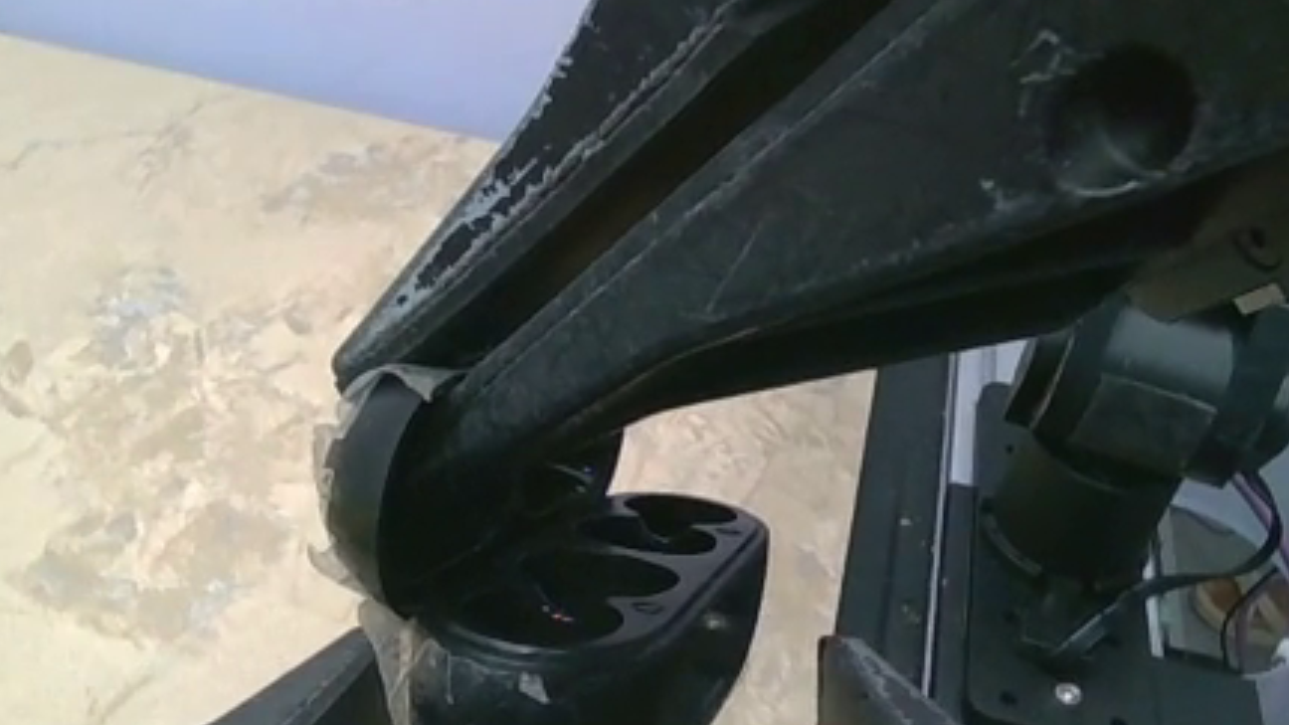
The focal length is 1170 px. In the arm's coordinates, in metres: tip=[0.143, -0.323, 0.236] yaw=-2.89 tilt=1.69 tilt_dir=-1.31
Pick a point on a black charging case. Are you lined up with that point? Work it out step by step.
Black charging case: pixel (580, 669)
Going straight down, the gripper lands at: (605, 660)
Gap right in the picture ≈ -0.003 m
Gap up in the picture ≈ -0.030 m
Picture right, in the arm's axes = (cos(yaw), sin(yaw)) = (cos(-2.89), sin(-2.89)) = (-0.969, -0.249)
Picture up, in the arm's axes = (-sin(yaw), cos(yaw)) = (0.249, -0.969)
Move = gap right · picture right + gap up · picture up = -0.003 · (-0.969, -0.249) + (-0.030) · (0.249, -0.969) = (-0.005, 0.030) m
Target = tip + move = (0.143, -0.323) + (-0.005, 0.030) = (0.138, -0.293) m
Distance to move = √((-0.005)² + 0.030²) = 0.030 m
Lined up (within 0.02 m)? 0.030 ≥ 0.02, so no
